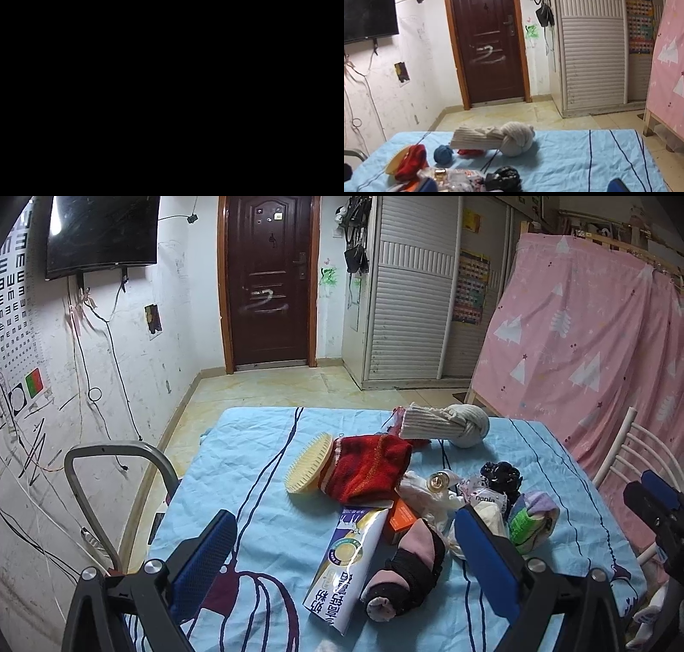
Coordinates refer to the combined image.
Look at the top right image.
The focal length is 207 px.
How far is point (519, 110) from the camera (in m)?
2.51
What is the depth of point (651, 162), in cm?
28.5
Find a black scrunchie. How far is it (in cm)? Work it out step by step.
Location: (505, 178)
Edges: (489, 191), (519, 176)
Size in the image = sqrt((519 - 489)**2 + (191 - 176)**2) = 34 px
Physical size ~ 4.3 cm
Depth = focal length * physical size / size in the image = 207 * 4.3 / 34 = 26.2 cm
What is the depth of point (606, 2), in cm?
166.8
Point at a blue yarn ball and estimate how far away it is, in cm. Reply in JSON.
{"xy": [444, 154], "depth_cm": 34.8}
